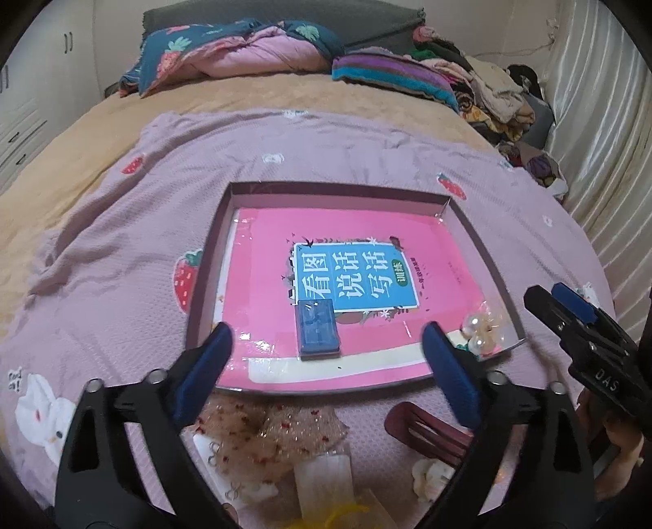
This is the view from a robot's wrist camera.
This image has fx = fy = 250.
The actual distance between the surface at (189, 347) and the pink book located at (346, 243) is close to 19 centimetres.
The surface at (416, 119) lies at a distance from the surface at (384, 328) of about 70 centimetres.
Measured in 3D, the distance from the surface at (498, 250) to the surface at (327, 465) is 35 centimetres.
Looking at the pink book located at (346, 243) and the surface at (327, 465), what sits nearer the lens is the surface at (327, 465).
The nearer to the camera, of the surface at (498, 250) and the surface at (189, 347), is the surface at (189, 347).
